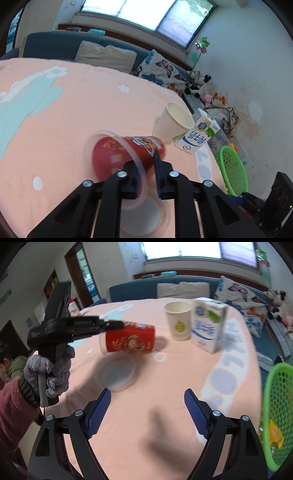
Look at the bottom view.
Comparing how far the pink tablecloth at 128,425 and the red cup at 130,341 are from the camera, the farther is the red cup.
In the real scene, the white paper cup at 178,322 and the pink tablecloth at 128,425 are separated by 22.2 centimeters, point to point.
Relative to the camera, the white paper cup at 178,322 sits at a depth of 23.0 centimeters.
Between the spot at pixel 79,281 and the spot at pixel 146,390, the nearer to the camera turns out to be the spot at pixel 146,390.
